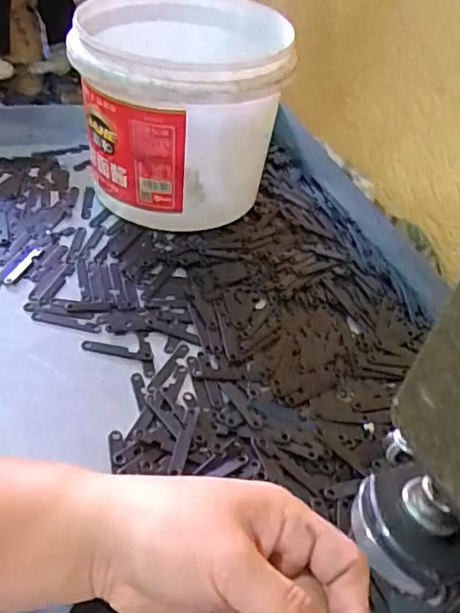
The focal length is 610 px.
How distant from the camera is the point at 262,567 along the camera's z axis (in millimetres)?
234

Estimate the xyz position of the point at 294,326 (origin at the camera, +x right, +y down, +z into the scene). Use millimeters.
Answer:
(51, 15, 480)

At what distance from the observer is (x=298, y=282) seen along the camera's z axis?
1.693 ft

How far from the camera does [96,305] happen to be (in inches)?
18.22

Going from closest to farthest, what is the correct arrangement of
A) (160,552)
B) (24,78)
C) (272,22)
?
(160,552), (272,22), (24,78)

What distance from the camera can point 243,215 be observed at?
1.924 ft

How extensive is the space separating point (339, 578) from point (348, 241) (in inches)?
14.26

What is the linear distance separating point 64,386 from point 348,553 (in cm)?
22.1

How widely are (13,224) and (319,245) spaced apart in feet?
0.896

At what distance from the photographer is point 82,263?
1.643 ft

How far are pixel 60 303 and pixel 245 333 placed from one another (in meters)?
0.142

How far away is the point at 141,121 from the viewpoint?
1.545ft

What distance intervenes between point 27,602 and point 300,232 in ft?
1.295

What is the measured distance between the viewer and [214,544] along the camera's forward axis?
23.4 cm

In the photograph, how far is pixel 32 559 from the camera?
0.252m

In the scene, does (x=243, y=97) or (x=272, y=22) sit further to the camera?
(x=272, y=22)

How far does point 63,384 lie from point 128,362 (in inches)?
1.86

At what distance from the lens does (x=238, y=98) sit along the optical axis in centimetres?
45.9

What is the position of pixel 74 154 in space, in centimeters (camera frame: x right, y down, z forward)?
(-15.9, -15.6, 61.6)

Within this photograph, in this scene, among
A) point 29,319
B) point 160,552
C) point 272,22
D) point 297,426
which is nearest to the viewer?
point 160,552

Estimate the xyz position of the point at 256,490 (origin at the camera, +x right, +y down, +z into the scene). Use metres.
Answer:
(0.011, 0.080, 0.265)

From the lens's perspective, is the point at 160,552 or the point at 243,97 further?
the point at 243,97

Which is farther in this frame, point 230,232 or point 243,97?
point 230,232
